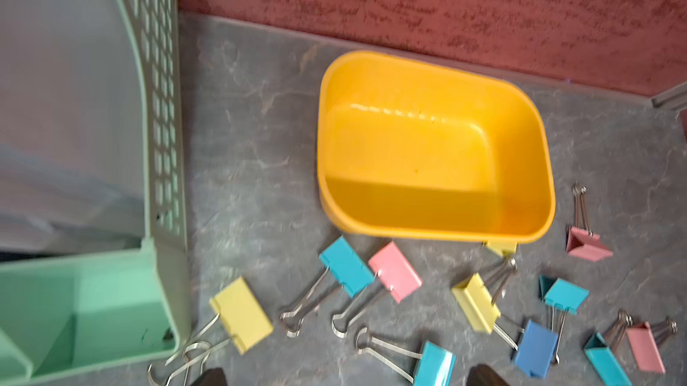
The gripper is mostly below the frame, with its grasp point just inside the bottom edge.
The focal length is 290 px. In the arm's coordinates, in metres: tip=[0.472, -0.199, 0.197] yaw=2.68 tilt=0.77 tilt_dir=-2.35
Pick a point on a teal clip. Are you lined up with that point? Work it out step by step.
Teal clip: at (431, 378)
Where the gripper would land if it went straight down: (291, 327)
Error right in the image ≈ 0.131 m
Error up in the image ≈ -0.045 m
Image right, in the arm's axes = (cos(yaw), sin(yaw)) = (cos(2.68), sin(2.68)) = (-0.895, 0.445)
Image up, in the arm's axes = (-sin(yaw), cos(yaw)) = (-0.445, -0.895)
Move = error right × image right + error up × image up = 0.131 × (-0.895, 0.445) + (-0.045) × (-0.445, -0.895) = (-0.097, 0.099) m
New position = tip + move = (0.472, -0.199) + (-0.097, 0.099) = (0.375, -0.100) m
Length of the move = √((-0.097)² + 0.099²) = 0.139 m
Lined up (within 0.02 m)? 0.139 ≥ 0.02, so no
